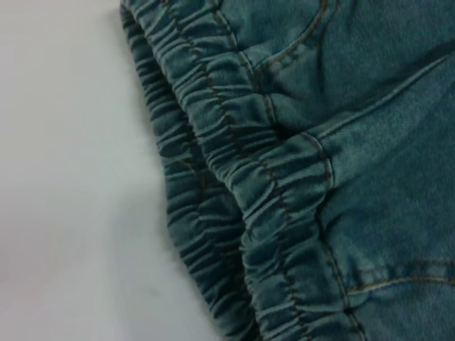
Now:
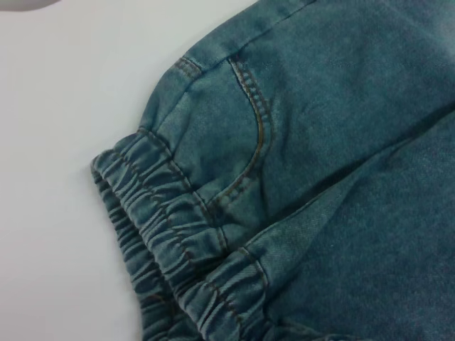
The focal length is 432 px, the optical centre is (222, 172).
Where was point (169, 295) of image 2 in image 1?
[200, 164]
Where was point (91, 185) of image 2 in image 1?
[118, 32]
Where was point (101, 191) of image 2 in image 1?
[129, 38]
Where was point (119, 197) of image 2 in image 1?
[152, 45]
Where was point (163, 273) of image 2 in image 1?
[197, 136]
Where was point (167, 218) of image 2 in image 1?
[207, 76]
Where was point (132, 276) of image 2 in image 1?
[159, 137]
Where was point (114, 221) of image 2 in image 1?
[141, 74]
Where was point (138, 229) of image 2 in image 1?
[171, 84]
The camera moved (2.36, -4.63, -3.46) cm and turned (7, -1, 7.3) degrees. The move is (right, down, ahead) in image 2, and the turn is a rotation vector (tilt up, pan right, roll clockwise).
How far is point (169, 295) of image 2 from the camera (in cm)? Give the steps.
In image 1: (200, 164)
Lens distortion: small
Corrected for the turn = (200, 164) rotated by (-7, 1, -7.3) degrees = (210, 219)
Shift in y = 219 - 295 = -76 px
Pixels from centre = 219 - 172 = 47 px
Depth = (focal length * move down - pixels from centre * move ahead) / shift = (432 * (-4.63) - 47 * (-3.46)) / (-76) = (-2000.16 - (-162.62)) / (-76) = -1837.54 / (-76) = 24.2 cm
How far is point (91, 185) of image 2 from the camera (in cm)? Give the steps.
In image 1: (118, 32)
Lens distortion: small
Corrected for the turn = (118, 32) rotated by (-7, 1, -7.3) degrees = (116, 102)
Shift in y = 102 - 185 = -83 px
Pixels from centre = 102 - 172 = -70 px
Depth = (focal length * move down - pixels from centre * move ahead) / shift = (432 * (-4.63) - (-70) * (-3.46)) / (-83) = (-2000.16 - 242.2) / (-83) = -2242.36 / (-83) = 27.0 cm
